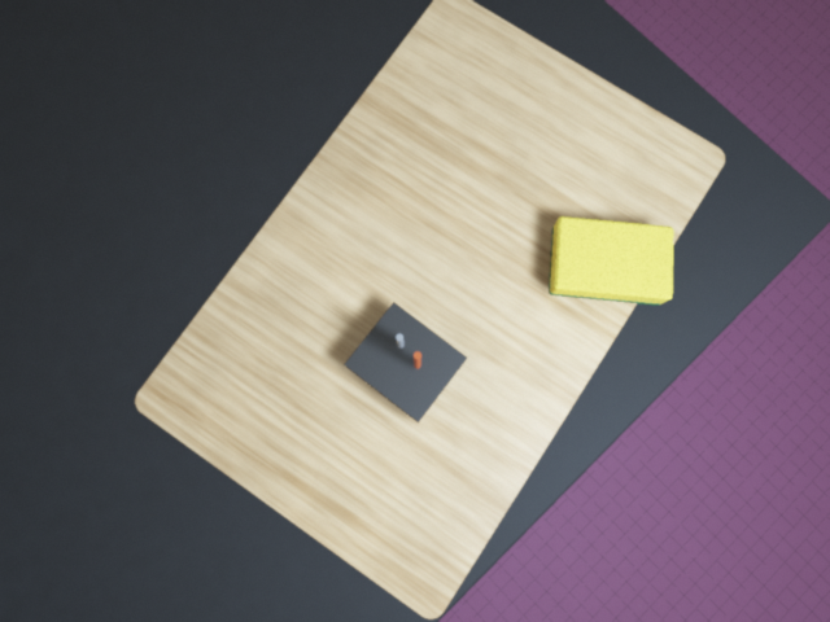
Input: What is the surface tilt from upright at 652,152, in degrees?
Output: 90
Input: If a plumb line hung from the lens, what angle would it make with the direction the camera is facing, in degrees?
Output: 11
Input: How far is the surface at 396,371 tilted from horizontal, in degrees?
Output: 0
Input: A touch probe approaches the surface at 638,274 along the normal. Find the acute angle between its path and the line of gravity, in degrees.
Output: 0
